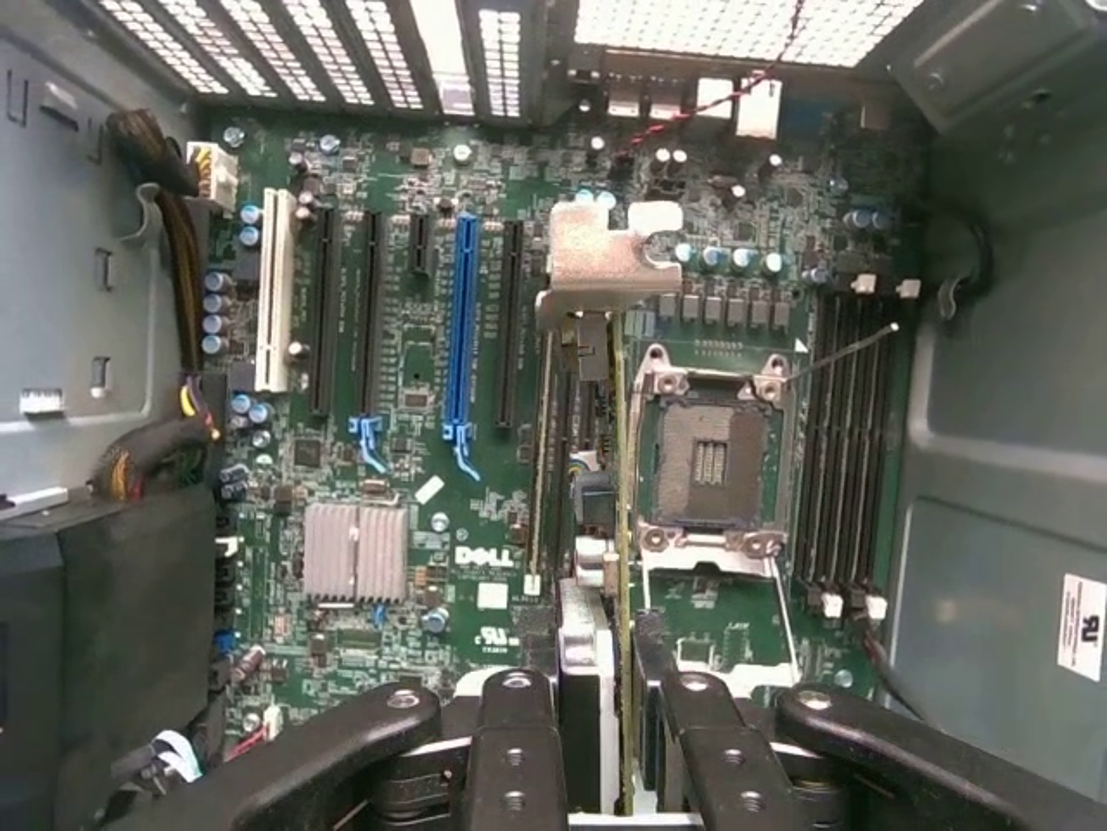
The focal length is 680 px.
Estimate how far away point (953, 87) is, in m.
0.24
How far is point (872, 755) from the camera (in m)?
0.09
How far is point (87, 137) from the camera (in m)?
0.23
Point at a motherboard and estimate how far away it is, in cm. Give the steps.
Pixel: (428, 450)
Opposite edges: (228, 425), (901, 412)
Span in the image = √((901 − 228)² + (425 − 412)²) = 673 px
Physical span ≈ 30.4 cm
Distance from the camera = focal length × physical span ÷ span in the image = 680 × 30.4 ÷ 673 = 30.7 cm
